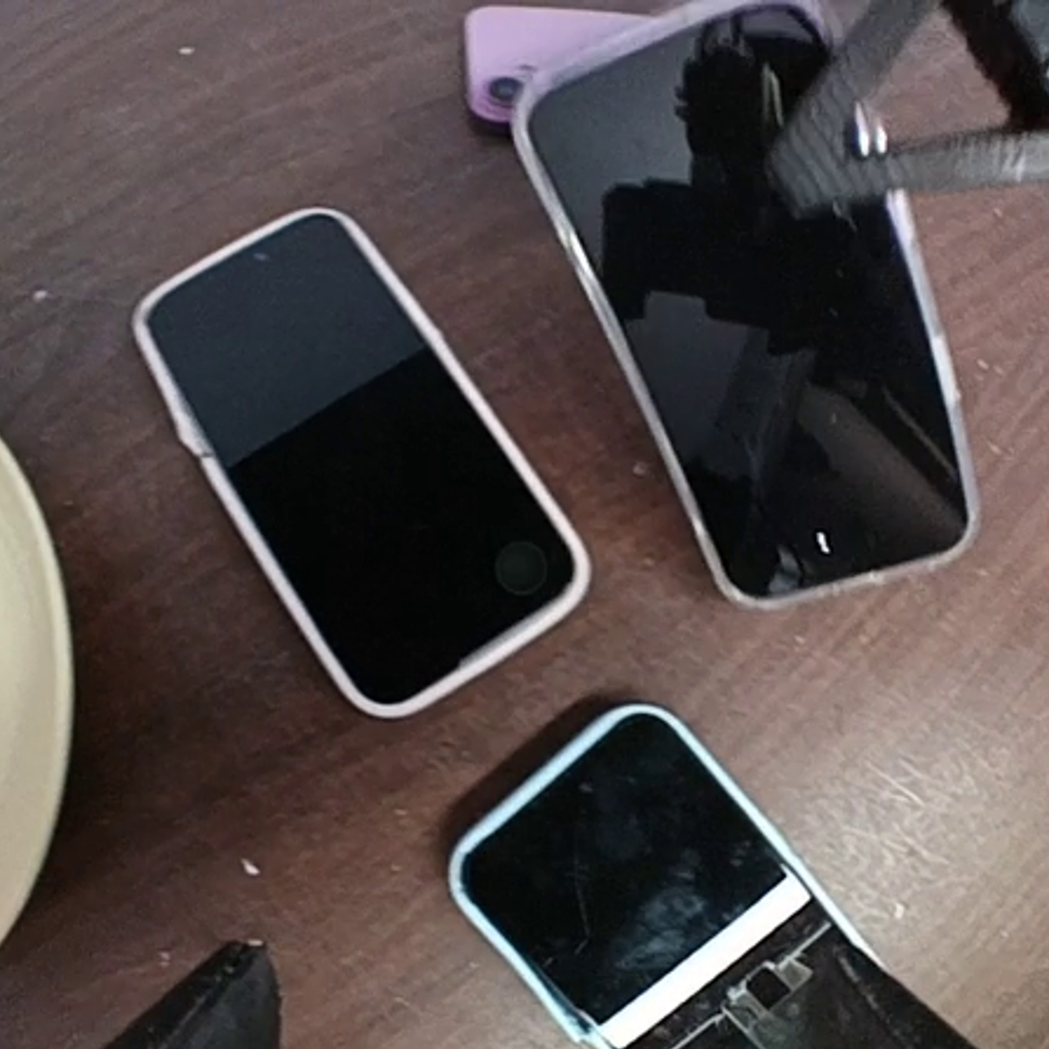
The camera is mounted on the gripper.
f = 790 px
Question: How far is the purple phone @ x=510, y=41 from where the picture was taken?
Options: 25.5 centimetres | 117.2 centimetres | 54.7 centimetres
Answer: 25.5 centimetres

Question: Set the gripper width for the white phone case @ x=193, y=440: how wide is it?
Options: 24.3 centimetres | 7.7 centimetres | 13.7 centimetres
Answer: 7.7 centimetres

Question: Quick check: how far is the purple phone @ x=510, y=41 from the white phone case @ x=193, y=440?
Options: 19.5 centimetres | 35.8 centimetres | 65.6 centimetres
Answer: 19.5 centimetres

